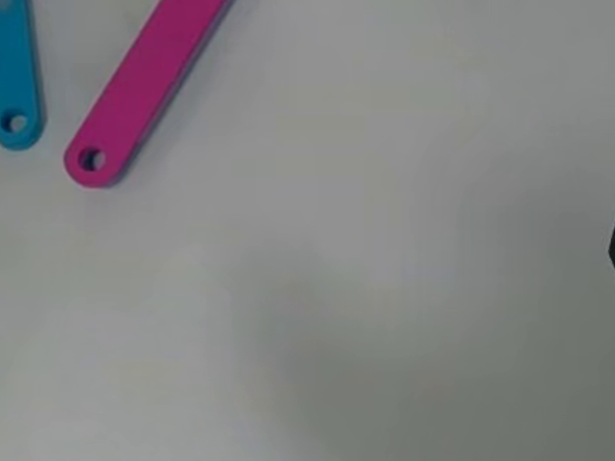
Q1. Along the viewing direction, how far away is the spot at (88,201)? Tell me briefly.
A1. It's roughly 31.3 cm from the lens.

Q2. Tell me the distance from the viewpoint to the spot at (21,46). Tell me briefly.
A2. 32.3 cm from the camera.

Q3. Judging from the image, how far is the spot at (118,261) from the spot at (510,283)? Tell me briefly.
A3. It comes to 12.9 cm.

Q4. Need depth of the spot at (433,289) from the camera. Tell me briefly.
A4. It's about 30.0 cm away.

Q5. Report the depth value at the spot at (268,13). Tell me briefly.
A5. Depth: 33.2 cm.

